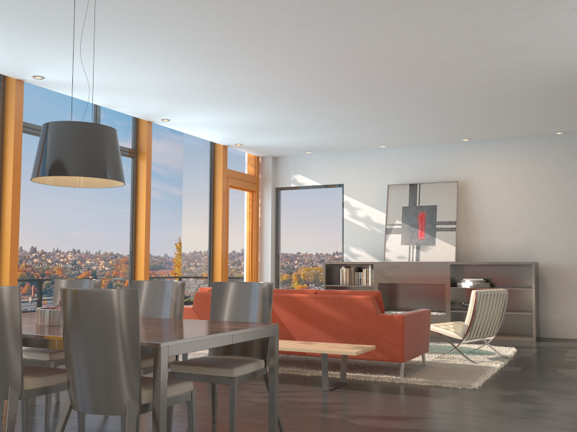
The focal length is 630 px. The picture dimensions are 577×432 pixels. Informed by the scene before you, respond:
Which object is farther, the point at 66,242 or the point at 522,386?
the point at 66,242

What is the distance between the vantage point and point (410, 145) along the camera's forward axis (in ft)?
35.1

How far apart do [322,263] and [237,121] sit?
11.6 feet

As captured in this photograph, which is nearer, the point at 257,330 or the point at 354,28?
the point at 257,330

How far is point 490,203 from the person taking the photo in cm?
1016

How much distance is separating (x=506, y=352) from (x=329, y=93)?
151 inches

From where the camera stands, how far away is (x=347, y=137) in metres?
10.1

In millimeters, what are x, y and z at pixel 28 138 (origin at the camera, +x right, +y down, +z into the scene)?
(-3032, -910, 7559)

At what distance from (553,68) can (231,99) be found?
3.73 metres

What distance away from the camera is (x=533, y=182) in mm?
9881

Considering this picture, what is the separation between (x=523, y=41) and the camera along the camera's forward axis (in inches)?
227

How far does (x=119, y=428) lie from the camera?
4189mm

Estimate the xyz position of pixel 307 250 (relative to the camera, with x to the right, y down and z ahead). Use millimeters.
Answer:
(358, 634, 11680)

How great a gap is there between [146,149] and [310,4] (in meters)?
4.68

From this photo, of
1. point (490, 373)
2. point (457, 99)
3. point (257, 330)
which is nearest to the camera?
point (257, 330)

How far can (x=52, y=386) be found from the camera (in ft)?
11.4

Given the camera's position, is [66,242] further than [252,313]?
Yes

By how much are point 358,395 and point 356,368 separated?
3.92 feet

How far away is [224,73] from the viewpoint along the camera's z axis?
6889mm

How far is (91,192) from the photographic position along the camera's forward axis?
8.41 metres

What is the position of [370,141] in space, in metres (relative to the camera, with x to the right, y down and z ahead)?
(1.34, -1.23, 10.39)

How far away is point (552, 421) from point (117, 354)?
10.1ft

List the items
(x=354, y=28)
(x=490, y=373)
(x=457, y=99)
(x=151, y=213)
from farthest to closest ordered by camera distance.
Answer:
(x=151, y=213) > (x=457, y=99) > (x=490, y=373) > (x=354, y=28)
